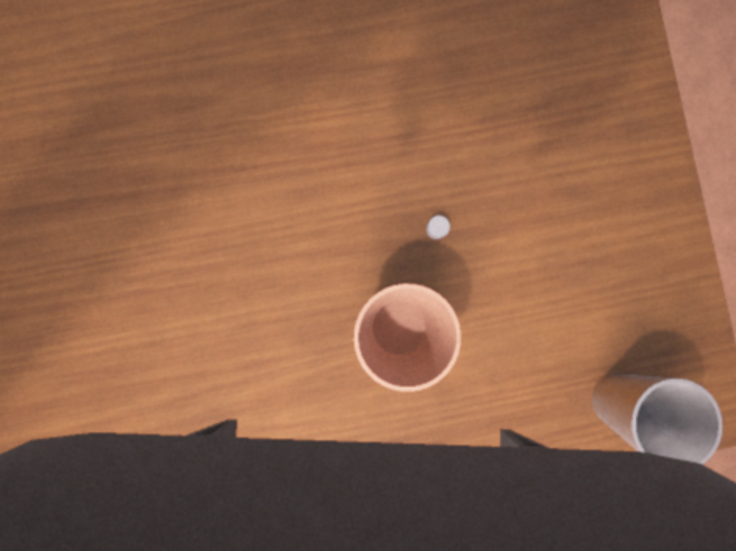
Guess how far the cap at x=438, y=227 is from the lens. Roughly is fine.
Approximately 17 inches.
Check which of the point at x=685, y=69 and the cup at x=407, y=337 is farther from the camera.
The point at x=685, y=69.
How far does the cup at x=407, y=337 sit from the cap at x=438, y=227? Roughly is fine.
Approximately 5 inches.
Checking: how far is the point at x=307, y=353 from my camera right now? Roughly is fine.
Approximately 17 inches.
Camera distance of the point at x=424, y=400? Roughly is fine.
Approximately 17 inches.
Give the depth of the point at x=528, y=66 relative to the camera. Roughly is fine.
Approximately 18 inches.
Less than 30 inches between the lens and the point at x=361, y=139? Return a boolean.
True
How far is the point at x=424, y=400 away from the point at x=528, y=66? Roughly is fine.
Approximately 15 inches.
